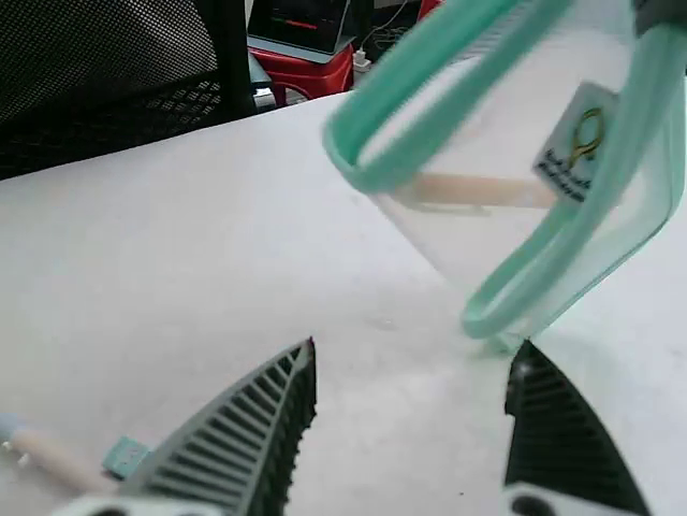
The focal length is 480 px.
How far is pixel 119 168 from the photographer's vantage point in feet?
1.285

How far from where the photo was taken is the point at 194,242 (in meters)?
0.339

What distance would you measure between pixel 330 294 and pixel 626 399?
0.591ft

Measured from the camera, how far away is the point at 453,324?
0.298m

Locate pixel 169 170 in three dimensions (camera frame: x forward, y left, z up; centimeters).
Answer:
(39.2, 14.1, 7.1)

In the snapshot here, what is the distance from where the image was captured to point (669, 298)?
32.1 cm

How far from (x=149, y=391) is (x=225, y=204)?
154 mm

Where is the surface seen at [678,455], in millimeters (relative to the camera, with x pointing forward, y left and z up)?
(250, -174, -102)

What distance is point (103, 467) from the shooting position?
0.234 metres

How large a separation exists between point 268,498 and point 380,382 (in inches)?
7.30

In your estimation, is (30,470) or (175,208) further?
(175,208)

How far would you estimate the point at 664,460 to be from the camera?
248mm

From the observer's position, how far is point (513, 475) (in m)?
0.089

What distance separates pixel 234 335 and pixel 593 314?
22.5 centimetres

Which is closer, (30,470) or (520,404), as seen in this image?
(520,404)

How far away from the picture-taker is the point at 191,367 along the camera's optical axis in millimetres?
273
